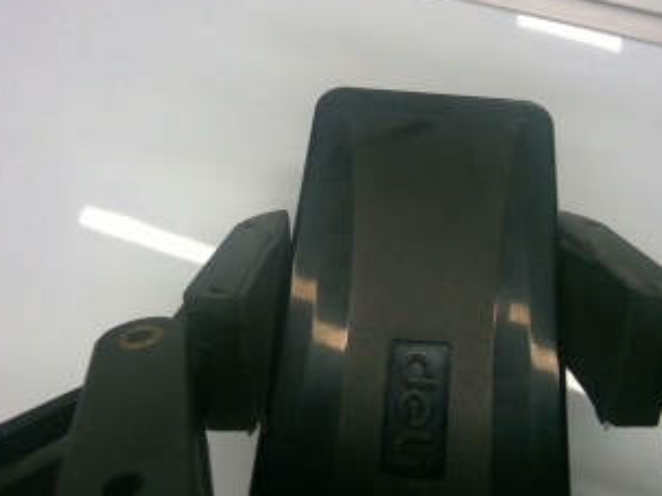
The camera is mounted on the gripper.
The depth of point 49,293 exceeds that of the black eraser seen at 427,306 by 4.8 cm.
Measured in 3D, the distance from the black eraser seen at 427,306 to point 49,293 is 9.8 cm.
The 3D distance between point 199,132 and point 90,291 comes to 5.1 cm.
